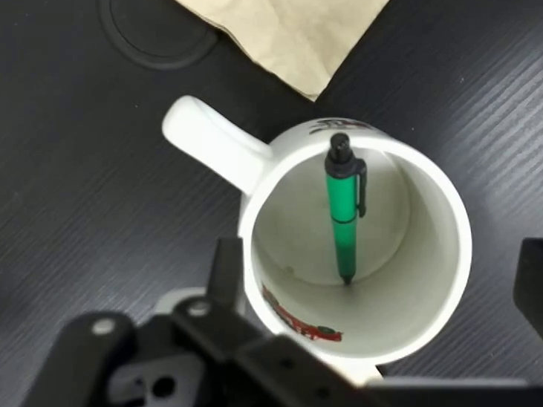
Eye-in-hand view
(1) To swap the places of the white mug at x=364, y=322 and the handle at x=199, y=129, which way in the image must the white mug move, right or left?
Solution: Left.
(2) If objects are stored in an array ordered by image column, with index 0 at the left, which gets index 0: the handle or the white mug?
Solution: The handle.
